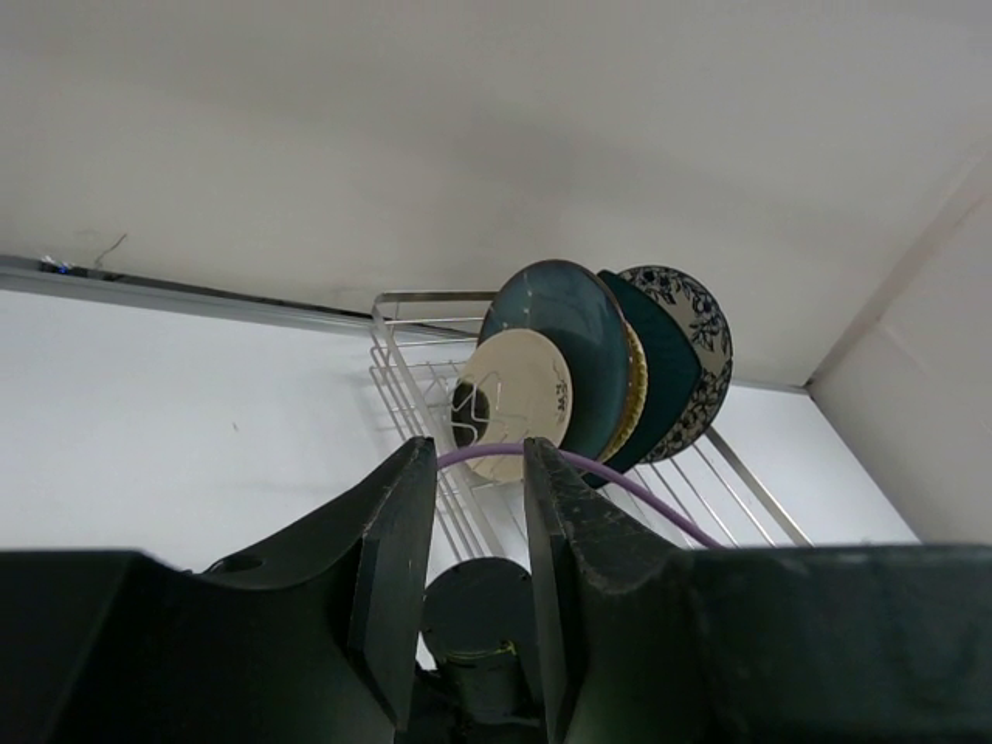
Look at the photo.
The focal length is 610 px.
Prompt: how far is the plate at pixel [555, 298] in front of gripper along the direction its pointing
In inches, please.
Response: 13.3 in.

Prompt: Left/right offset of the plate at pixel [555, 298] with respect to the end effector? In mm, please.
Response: 59 mm right.

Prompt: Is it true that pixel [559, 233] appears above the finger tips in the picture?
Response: Yes.

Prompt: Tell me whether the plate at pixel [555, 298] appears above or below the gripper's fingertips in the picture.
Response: Above.

